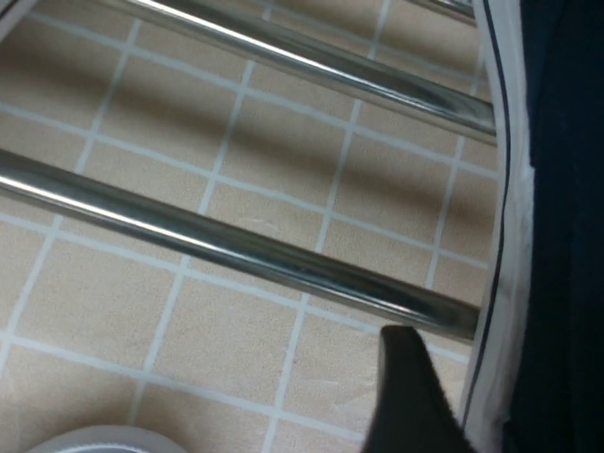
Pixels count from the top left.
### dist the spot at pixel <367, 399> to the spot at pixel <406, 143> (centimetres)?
10.5 cm.

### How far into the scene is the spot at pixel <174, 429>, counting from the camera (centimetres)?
20.4 cm.

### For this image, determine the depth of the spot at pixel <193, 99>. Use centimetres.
23.2 cm.

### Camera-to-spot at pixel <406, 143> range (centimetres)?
24.1 cm.

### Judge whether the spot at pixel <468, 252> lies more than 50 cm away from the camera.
No.

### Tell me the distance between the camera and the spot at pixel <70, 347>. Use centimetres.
20.5 cm.

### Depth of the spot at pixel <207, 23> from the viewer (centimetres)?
21.6 cm.

